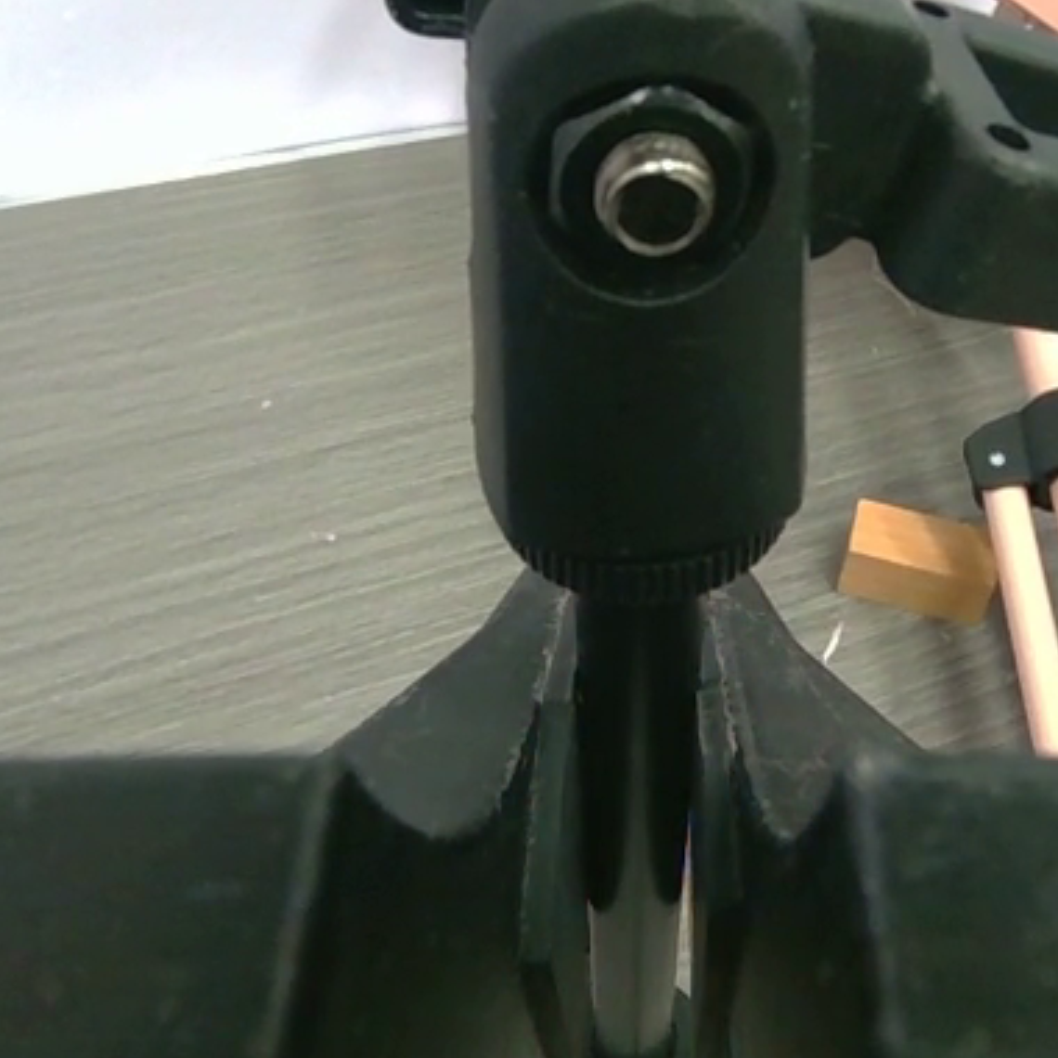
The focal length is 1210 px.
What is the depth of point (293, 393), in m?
0.466
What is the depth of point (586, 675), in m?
0.099
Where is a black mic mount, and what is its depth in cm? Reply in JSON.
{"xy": [647, 249], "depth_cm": 7.3}
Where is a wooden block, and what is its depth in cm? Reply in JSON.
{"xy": [914, 561], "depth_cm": 40.3}
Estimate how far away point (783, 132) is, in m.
0.071
